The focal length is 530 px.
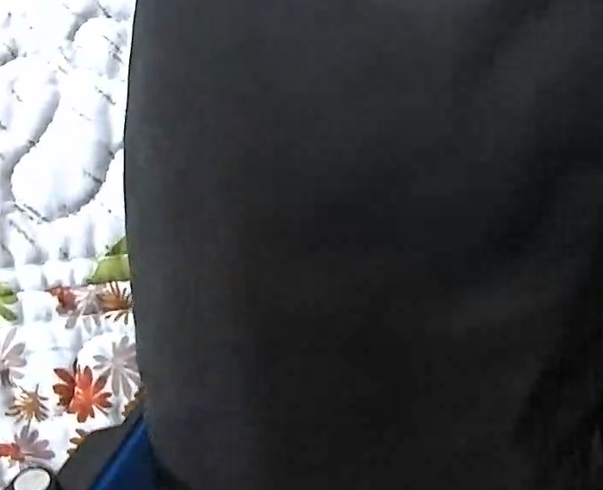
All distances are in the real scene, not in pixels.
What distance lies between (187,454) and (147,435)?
0.011 meters

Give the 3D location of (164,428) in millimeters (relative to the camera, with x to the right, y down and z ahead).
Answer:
(-26, 33, 91)

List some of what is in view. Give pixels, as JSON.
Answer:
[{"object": "black pants", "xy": [441, 149]}]

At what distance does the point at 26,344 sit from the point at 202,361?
0.080 m

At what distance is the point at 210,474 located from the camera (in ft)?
0.288

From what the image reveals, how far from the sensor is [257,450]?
0.279 feet

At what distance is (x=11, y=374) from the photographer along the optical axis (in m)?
0.132

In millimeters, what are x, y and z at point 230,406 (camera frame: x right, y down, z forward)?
(-12, 27, 85)

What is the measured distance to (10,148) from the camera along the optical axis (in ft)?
0.432

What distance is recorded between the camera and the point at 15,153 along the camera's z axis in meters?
0.132

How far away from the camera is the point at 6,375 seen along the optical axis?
131 millimetres

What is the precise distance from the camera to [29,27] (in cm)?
13.2

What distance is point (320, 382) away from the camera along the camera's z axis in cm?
8.3
